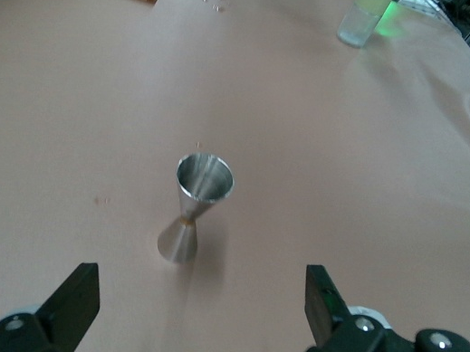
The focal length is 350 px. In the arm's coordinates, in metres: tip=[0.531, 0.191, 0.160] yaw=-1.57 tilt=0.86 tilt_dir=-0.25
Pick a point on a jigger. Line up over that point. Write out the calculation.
Jigger: at (206, 180)
Going straight down, the gripper lands at: (159, 350)
Error right in the picture ≈ 0.016 m
Error up in the picture ≈ 0.111 m
Picture right, in the arm's axes = (cos(yaw), sin(yaw)) = (cos(-1.57), sin(-1.57)) = (0.001, -1.000)
Picture up, in the arm's axes = (-sin(yaw), cos(yaw)) = (1.000, 0.001)
Move = error right × picture right + error up × picture up = 0.016 × (0.001, -1.000) + 0.111 × (1.000, 0.001) = (0.111, -0.016) m
New position = tip + move = (0.531, 0.191) + (0.111, -0.016) = (0.642, 0.175) m
Length of the move = √(0.111² + (-0.016)²) = 0.112 m
Lined up before the move (within 0.02 m)? 0.112 ≥ 0.02, so no
